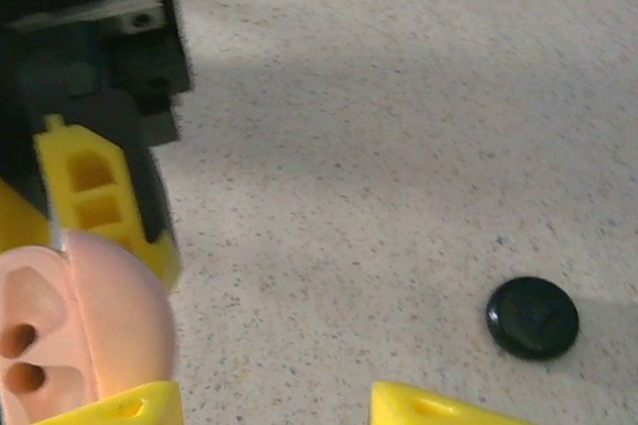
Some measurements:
In a depth image where larger numbers mean farther from the camera, which would have the smaller value, the peach earbud @ (57,333) or the round black puck?
=> the peach earbud
The gripper is over the peach earbud @ (57,333) and must go to the round black puck. Which way across the image should it move, right or left?
=> right
Which vertical edge of the frame is the closest one to the peach earbud @ (57,333), right or left?
=> left
Moving at the same steady speed straight from the camera, which could the gripper reach last, the round black puck or the peach earbud @ (57,333)?
=> the round black puck
